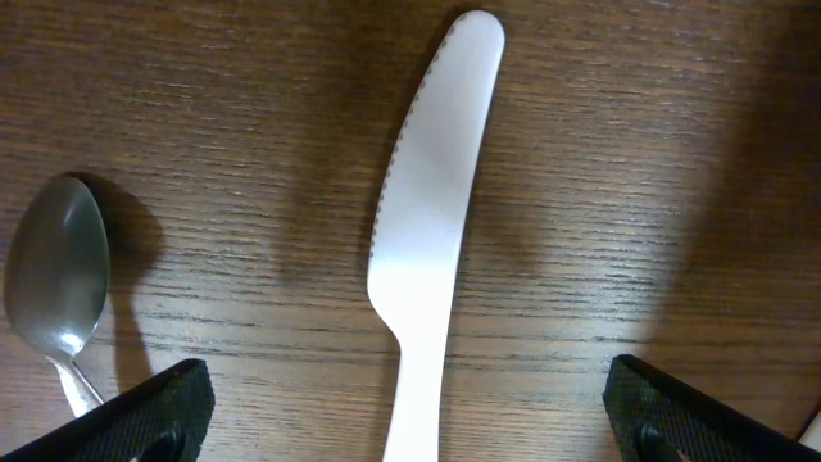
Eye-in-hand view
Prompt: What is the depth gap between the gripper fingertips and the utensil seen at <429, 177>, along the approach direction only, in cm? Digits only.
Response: 2.2

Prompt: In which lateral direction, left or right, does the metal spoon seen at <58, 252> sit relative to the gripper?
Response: left

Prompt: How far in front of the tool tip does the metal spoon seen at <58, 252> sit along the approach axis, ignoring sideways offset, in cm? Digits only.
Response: 1.3

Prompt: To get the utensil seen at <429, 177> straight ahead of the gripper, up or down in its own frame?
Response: up

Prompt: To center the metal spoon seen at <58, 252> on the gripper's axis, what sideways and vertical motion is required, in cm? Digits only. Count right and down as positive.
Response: (-8.2, -2.6)

